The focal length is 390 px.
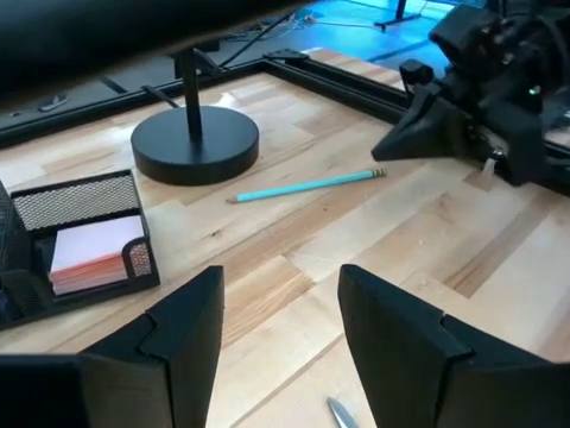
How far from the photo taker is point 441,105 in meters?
0.349

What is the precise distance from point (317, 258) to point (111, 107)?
0.390 metres

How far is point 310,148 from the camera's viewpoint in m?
0.490

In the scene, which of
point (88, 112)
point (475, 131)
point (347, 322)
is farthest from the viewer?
point (88, 112)

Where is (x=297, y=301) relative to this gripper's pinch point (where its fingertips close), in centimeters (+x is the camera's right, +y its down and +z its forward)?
(0.9, 4.8, 19.3)

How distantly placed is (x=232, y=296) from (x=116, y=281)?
0.302ft

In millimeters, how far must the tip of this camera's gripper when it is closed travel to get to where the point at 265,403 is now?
162

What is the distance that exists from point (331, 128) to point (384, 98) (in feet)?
0.408

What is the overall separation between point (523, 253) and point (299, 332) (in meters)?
0.224

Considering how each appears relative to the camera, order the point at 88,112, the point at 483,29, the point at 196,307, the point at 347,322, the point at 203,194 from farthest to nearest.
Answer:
the point at 88,112
the point at 203,194
the point at 483,29
the point at 347,322
the point at 196,307

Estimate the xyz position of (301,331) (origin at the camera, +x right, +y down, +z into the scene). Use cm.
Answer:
(1.1, 8.5, 28.2)

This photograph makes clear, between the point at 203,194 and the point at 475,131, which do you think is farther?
the point at 203,194

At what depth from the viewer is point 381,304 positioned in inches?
3.20

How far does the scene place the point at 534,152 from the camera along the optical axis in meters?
0.302

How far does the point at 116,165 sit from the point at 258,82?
311 millimetres

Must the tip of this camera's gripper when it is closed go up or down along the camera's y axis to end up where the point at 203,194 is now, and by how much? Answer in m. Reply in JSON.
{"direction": "up", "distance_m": 0.041}

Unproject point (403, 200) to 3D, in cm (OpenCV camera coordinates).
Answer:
(12.2, -1.4, 41.5)

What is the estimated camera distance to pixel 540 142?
29.7 cm

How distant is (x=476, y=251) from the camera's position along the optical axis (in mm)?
362

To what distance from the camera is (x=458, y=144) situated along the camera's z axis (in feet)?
1.175

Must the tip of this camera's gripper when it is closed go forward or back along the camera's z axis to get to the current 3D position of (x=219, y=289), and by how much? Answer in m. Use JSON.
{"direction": "back", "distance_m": 0.019}

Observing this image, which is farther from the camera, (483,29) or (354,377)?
(483,29)

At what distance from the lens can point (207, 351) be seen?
3.22 inches

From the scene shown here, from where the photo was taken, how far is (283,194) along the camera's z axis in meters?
0.410

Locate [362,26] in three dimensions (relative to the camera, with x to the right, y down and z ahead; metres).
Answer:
(0.757, -1.846, 3.878)

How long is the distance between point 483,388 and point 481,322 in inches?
11.08

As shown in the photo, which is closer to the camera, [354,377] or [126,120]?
[354,377]
